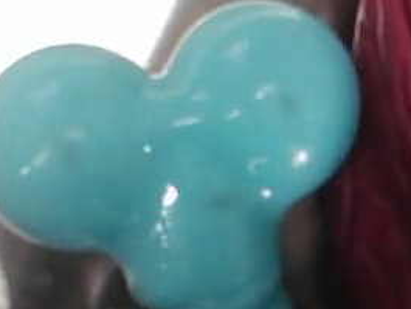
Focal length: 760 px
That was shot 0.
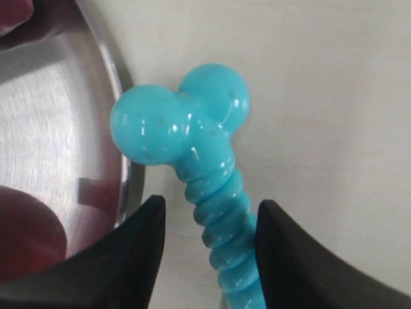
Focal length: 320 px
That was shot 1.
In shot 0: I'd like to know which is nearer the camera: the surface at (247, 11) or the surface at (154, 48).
the surface at (247, 11)
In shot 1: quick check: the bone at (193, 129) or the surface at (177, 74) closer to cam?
the bone at (193, 129)
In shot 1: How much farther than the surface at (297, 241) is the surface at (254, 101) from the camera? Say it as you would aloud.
seven centimetres
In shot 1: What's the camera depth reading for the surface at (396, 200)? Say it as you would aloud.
sixteen centimetres
